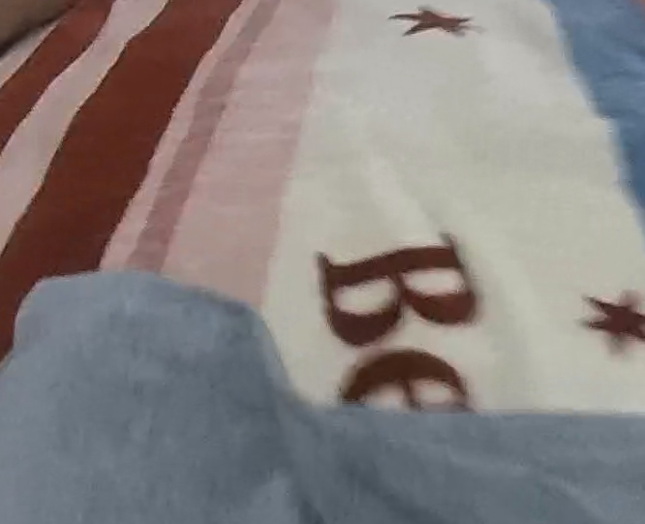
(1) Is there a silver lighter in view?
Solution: No.
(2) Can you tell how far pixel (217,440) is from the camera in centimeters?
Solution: Around 15.2 centimeters.
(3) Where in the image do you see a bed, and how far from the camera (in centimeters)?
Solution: (468,123), 25.4 centimeters
